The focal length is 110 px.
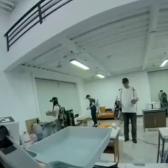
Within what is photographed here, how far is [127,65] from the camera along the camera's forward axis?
5.401 m

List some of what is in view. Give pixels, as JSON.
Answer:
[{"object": "pan", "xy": [71, 145]}]

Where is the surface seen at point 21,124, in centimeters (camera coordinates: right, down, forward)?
(-192.4, 119.0, 292.6)

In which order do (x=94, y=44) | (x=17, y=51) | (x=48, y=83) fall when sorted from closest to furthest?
(x=17, y=51) < (x=94, y=44) < (x=48, y=83)

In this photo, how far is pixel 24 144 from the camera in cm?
247.1

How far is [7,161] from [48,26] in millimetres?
2489

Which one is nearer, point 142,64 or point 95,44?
point 95,44

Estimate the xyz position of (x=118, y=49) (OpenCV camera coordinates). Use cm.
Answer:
(113.1, -114.2, 378.7)

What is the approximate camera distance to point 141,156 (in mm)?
1924

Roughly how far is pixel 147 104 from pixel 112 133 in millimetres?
4104

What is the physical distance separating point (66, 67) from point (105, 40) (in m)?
2.056

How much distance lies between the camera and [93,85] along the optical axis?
19.805ft

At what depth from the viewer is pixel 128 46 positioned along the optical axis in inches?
140.70

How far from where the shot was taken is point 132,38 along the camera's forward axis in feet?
10.307

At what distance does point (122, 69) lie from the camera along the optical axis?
5877mm

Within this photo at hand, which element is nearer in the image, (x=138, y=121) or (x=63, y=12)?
(x=63, y=12)

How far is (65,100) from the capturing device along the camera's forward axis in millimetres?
5079

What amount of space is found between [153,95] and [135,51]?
8.064ft
